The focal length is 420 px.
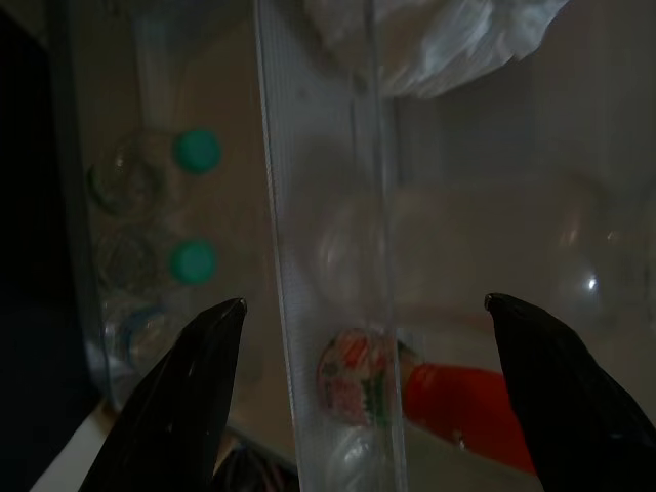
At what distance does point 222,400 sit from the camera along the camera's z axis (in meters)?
0.09

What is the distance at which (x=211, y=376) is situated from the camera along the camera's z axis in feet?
0.27

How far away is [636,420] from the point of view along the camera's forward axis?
67 millimetres

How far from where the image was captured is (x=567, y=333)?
0.270 feet

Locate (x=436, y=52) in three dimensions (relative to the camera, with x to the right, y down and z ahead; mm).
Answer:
(54, -94, 207)

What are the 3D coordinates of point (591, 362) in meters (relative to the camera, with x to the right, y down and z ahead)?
(0.048, 0.022, 0.076)

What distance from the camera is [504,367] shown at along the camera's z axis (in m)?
0.10

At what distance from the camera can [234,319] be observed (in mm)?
99

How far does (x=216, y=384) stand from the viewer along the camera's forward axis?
0.09 m

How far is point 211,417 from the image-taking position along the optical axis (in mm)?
83

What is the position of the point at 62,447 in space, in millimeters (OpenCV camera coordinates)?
(-283, 221, 441)

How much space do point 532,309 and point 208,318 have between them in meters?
0.07

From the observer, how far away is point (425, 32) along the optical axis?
0.650 ft
